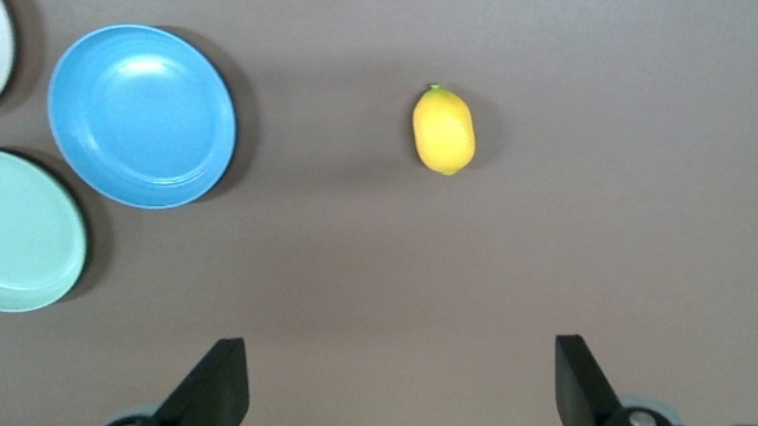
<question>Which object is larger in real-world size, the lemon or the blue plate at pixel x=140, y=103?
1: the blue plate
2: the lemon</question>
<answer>1</answer>
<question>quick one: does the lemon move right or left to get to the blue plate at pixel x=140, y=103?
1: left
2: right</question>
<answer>1</answer>
